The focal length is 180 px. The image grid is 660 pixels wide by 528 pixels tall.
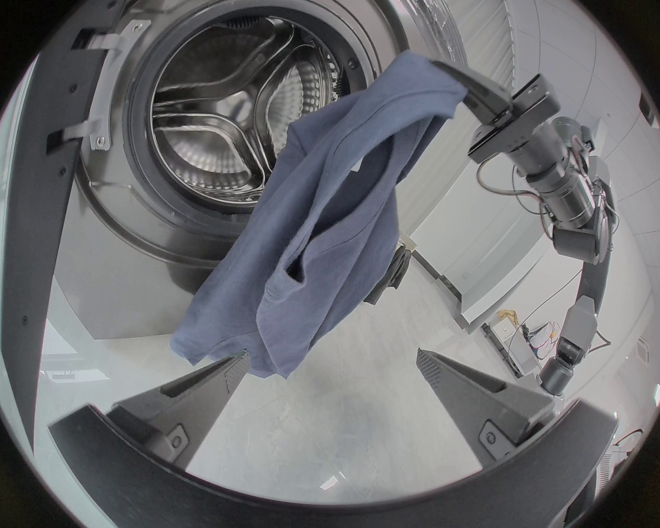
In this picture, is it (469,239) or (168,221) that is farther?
(469,239)

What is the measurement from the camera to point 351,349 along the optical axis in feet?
2.018

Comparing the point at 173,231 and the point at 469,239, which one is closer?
the point at 173,231

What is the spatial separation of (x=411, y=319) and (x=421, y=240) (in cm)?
159.9

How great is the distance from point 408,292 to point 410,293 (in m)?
0.030

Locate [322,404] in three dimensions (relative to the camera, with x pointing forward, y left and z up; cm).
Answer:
(40.8, 1.8, -38.3)

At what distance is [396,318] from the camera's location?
3.100ft

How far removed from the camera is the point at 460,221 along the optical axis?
1.947 meters

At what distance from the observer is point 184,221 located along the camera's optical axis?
188mm

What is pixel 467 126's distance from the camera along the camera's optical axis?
45.81 inches

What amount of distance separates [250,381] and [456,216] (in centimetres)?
259.3

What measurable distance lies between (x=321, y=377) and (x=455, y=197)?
2510 millimetres

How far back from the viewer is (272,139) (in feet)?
1.378

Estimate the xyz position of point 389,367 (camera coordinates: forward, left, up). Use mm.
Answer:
(638, -244, -420)

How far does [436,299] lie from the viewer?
5.381 ft

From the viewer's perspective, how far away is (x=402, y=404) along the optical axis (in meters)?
0.524

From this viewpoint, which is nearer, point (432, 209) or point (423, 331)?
point (423, 331)
